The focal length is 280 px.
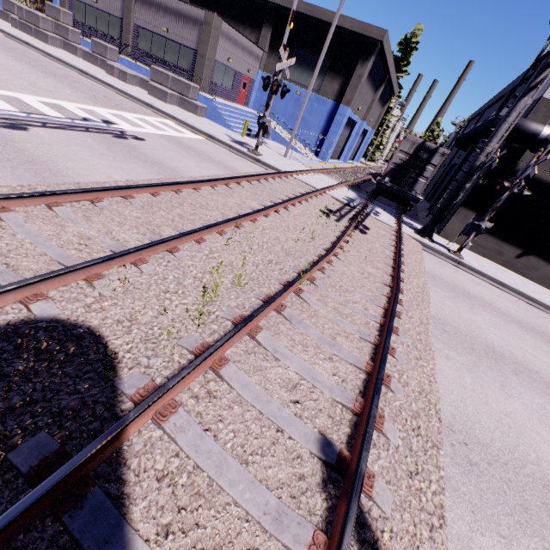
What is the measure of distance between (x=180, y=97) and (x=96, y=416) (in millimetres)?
23828

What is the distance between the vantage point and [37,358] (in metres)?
2.86

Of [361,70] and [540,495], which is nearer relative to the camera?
[540,495]

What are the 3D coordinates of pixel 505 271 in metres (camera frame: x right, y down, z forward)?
(12.56, -0.16, 14.97)

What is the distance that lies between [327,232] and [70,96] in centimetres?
1353

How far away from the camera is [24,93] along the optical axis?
10.6 m

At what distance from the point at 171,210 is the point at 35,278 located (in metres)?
3.79

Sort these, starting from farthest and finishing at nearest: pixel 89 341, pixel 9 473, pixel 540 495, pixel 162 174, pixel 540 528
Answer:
pixel 162 174 > pixel 540 495 > pixel 540 528 > pixel 89 341 > pixel 9 473

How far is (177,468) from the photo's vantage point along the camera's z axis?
2.50 meters

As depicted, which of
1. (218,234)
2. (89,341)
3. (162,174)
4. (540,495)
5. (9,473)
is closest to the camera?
(9,473)

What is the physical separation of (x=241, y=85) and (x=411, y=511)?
31941 mm

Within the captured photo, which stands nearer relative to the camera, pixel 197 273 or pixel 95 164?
pixel 197 273

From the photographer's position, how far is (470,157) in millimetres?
21797

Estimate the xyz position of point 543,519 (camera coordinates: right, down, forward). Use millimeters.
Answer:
(3563, 3244, 3648)

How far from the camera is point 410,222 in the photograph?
55.2 feet

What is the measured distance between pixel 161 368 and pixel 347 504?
2.37m

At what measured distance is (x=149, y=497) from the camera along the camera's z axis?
225 cm

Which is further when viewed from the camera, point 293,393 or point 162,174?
point 162,174

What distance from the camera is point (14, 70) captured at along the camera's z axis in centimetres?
1297

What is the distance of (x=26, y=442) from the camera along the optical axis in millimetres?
2248

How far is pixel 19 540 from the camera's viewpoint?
5.98ft

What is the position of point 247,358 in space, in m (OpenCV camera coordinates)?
(-0.39, 1.17, 3.82)

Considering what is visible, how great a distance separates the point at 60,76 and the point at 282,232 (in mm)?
17413
